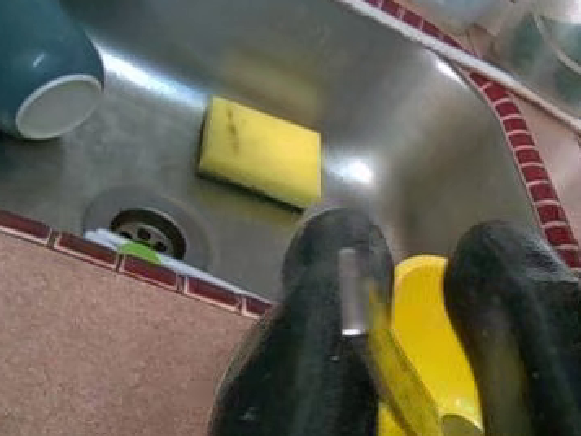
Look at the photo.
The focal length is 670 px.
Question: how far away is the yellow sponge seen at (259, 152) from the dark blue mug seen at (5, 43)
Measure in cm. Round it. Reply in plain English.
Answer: Somewhere around 19 cm.

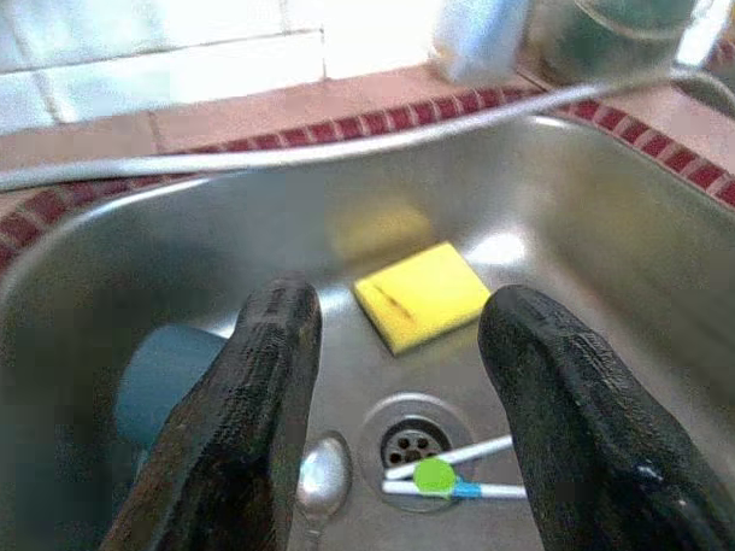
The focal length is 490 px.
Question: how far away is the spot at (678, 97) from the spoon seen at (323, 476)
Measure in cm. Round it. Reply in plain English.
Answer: Somewhere around 39 cm.

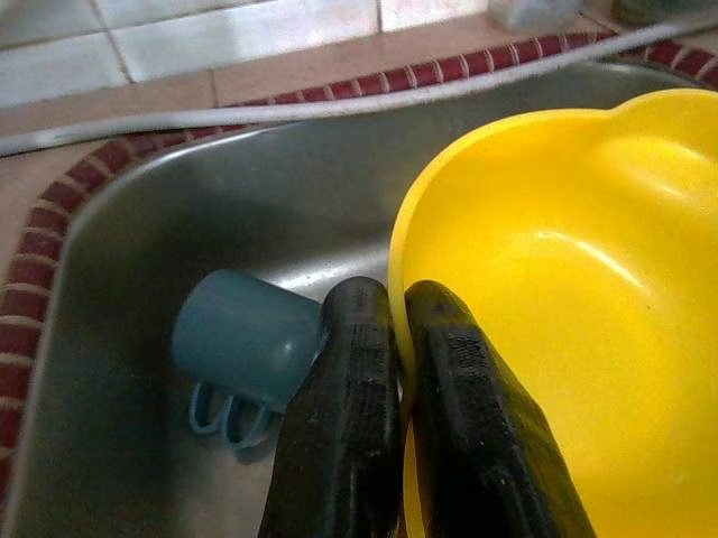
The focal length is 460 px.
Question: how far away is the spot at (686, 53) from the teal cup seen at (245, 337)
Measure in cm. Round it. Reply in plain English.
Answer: Somewhere around 34 cm.

